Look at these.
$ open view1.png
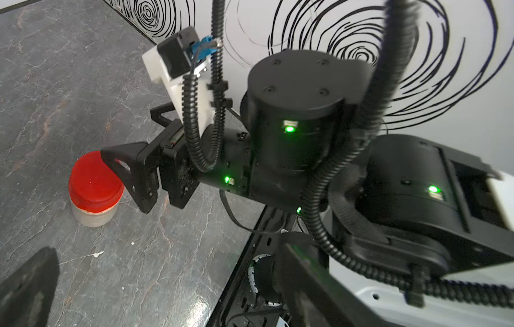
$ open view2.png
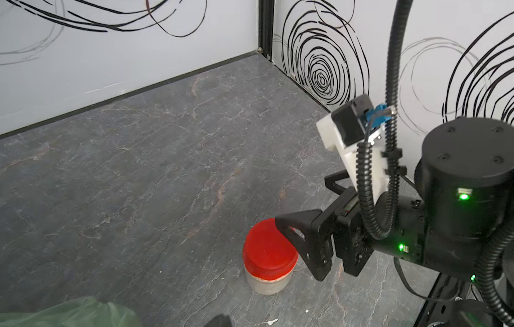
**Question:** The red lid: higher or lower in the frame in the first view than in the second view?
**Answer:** Higher

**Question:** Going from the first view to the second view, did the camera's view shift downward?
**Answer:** No

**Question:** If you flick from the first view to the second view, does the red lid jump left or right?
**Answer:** Right

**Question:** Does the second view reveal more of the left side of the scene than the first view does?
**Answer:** Yes

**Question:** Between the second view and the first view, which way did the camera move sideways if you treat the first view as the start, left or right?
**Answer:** Left

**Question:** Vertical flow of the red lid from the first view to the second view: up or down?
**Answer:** Down

